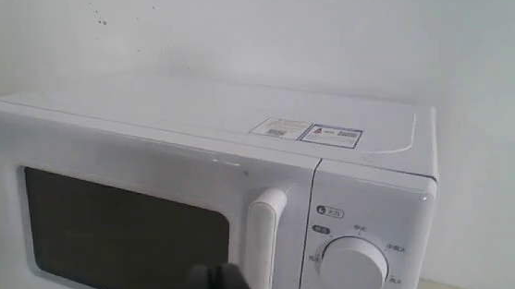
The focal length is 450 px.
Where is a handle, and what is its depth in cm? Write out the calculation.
Position in the image: (266, 241)
Endpoints: (245, 245), (274, 250)
Apparent size = sqrt((274 - 245)^2 + (250 - 245)^2) = 29 px
Actual size: about 2.2 cm
Distance = focal length * actual size / apparent size = 450 * 2.2 / 29 = 34.1 cm
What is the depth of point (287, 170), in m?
0.333
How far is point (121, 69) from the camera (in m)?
0.725
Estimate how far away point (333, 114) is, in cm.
48.5
